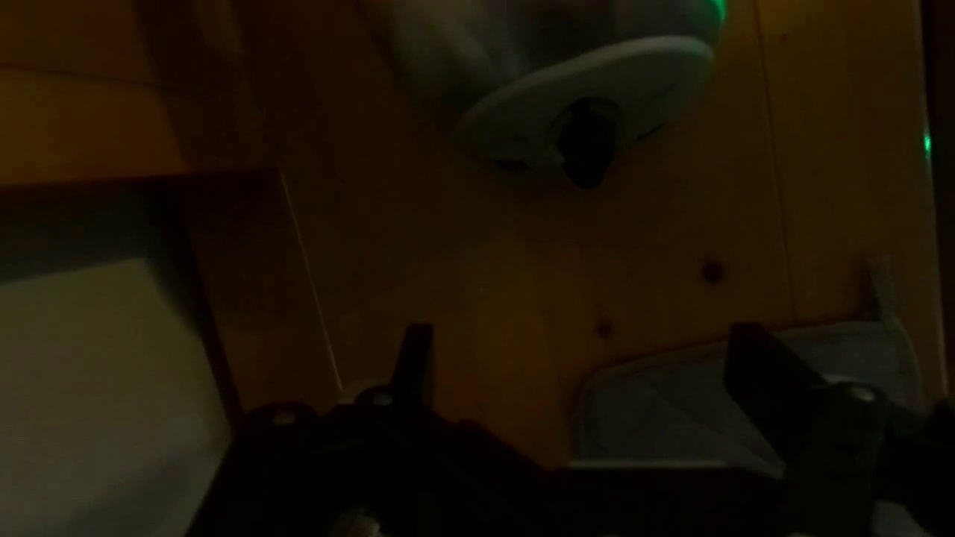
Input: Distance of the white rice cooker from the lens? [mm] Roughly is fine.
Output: The camera sees the white rice cooker at a depth of 174 mm.
